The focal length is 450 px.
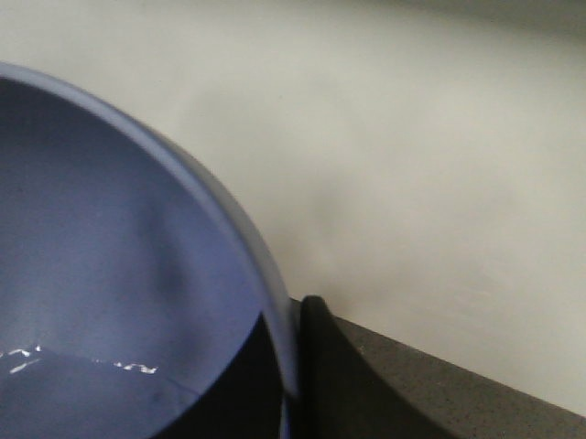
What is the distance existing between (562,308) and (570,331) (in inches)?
0.88

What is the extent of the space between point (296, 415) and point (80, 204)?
0.100 m

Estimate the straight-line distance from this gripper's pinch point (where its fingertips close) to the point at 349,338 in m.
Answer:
0.294

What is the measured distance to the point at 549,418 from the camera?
0.347 metres

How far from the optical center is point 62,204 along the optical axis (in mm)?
147

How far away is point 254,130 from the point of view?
0.339 metres

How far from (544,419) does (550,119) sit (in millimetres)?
231

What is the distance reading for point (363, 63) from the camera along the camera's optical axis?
0.288m

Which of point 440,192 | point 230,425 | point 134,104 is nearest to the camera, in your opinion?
point 230,425

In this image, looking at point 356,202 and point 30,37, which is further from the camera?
point 30,37

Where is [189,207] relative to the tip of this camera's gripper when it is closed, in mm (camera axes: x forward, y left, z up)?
(23, 34, 33)

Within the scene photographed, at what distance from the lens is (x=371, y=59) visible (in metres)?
0.285

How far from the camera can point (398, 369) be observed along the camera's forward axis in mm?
373

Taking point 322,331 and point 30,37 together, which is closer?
point 322,331

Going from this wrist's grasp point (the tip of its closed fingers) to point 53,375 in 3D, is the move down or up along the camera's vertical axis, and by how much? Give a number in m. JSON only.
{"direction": "down", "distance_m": 0.025}

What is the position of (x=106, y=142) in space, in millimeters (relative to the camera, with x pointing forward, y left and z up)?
(129, 54, 19)

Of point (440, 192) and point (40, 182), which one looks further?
point (440, 192)

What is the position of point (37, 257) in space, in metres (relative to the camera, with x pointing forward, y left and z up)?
(0.153, 0.088, -0.016)

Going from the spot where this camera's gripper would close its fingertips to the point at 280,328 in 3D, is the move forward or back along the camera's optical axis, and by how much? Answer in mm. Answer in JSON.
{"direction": "back", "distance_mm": 22}

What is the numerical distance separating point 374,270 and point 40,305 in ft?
0.869

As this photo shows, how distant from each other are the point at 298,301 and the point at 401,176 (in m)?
0.170

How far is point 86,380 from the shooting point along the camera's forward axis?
0.156 m

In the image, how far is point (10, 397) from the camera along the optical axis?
15.0 cm

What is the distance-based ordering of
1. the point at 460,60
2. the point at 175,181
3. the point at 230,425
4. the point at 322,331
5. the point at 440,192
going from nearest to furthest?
1. the point at 230,425
2. the point at 322,331
3. the point at 175,181
4. the point at 460,60
5. the point at 440,192

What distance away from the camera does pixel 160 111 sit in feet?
1.190

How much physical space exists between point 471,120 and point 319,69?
10.3cm

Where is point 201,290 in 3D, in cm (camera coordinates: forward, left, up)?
(14.8, 3.1, -2.7)
